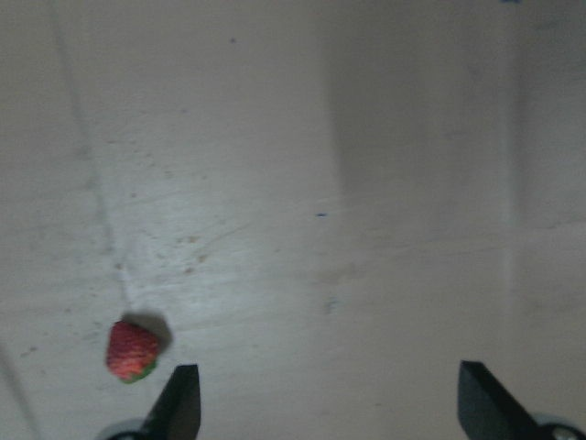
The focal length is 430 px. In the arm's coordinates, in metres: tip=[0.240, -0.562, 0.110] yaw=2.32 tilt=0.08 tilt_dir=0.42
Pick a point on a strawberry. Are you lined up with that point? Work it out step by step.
Strawberry: at (133, 347)
Spot straight below the gripper: (319, 279)
Offset right in the image ~ -0.120 m
Offset up in the image ~ -0.040 m
Image right, in the arm's axes = (cos(yaw), sin(yaw)) = (cos(2.32), sin(2.32)) = (-0.681, 0.732)
Image up, in the arm's axes = (-sin(yaw), cos(yaw)) = (-0.732, -0.681)
Move = offset right * image right + offset up * image up = -0.120 * (-0.681, 0.732) + (-0.040) * (-0.732, -0.681) = (0.111, -0.061) m
New position = tip + move = (0.240, -0.562) + (0.111, -0.061) = (0.351, -0.623) m
Length of the move = sqrt(0.111**2 + (-0.061)**2) = 0.127 m
Lined up (within 0.02 m)? 0.127 >= 0.02, so no
